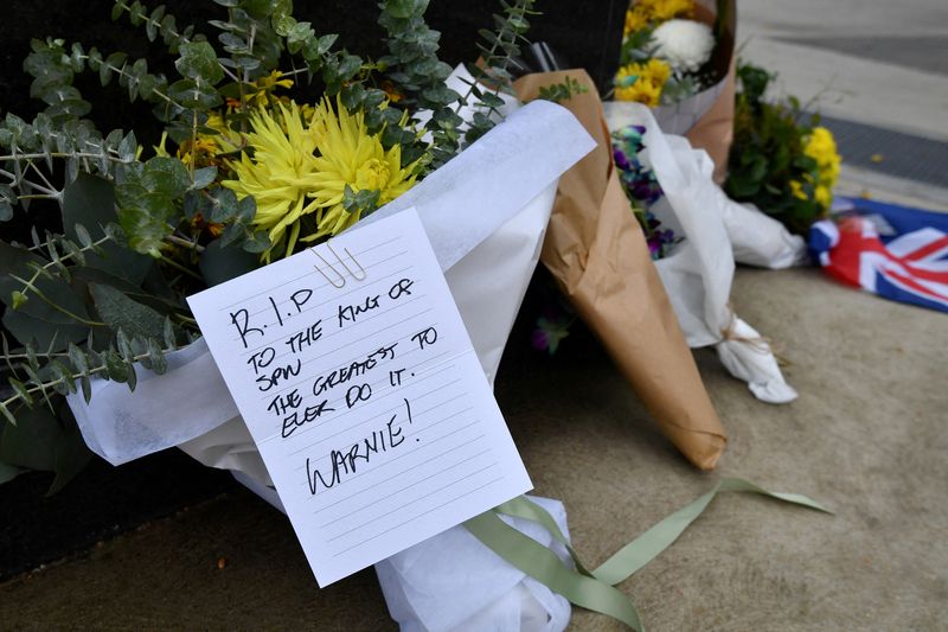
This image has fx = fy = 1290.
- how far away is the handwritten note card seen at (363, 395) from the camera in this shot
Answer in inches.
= 28.5
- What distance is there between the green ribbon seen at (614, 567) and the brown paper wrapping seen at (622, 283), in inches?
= 7.8
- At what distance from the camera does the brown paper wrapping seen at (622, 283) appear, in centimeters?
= 91.6
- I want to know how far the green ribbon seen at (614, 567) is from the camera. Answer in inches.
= 34.5
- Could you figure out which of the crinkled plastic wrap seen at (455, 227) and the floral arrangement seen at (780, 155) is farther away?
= floral arrangement
